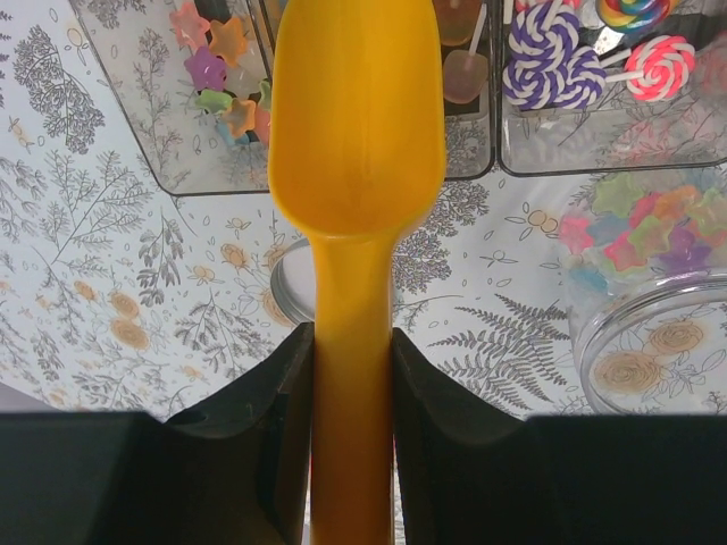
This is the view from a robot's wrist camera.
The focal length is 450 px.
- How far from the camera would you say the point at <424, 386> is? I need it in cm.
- I'd say 9.0 cm.
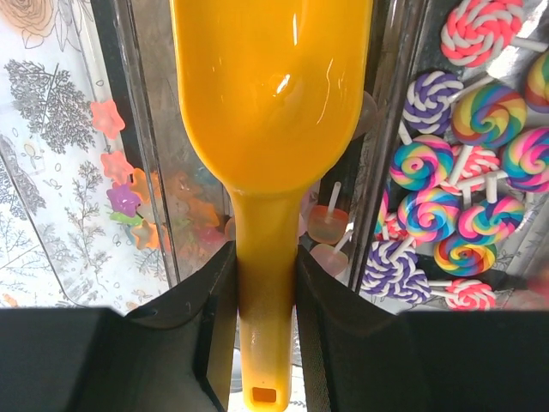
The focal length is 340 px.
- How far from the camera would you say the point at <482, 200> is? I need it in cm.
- I'd say 14.7 cm.
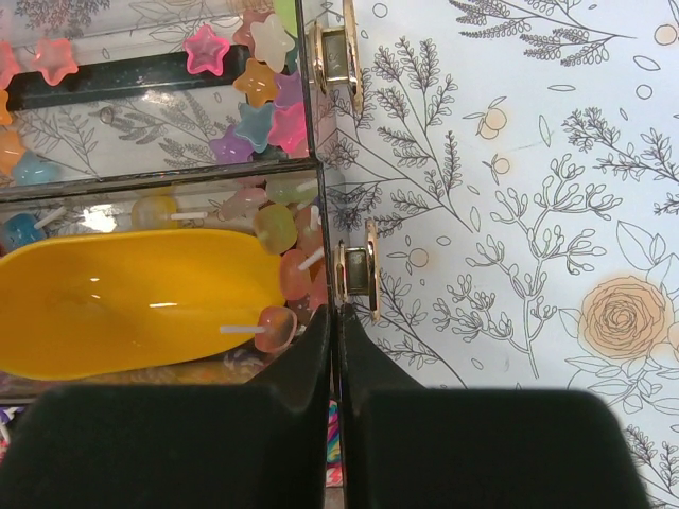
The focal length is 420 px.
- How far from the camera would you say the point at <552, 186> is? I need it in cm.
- I'd say 18.3 cm.
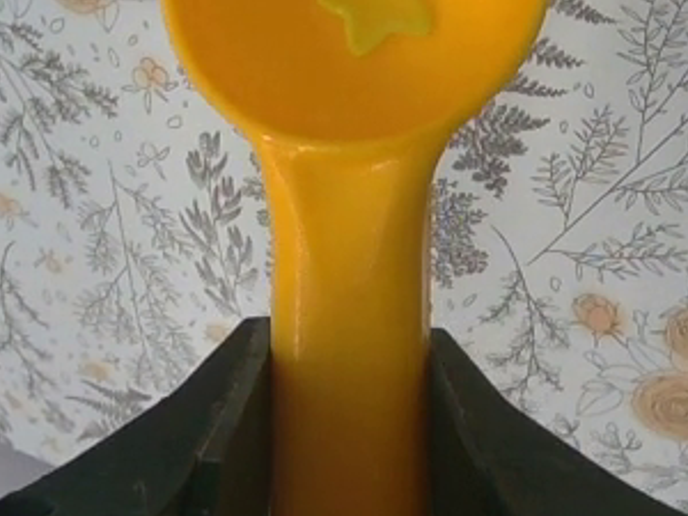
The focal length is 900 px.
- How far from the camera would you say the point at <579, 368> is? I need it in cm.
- I'd say 37.8 cm.
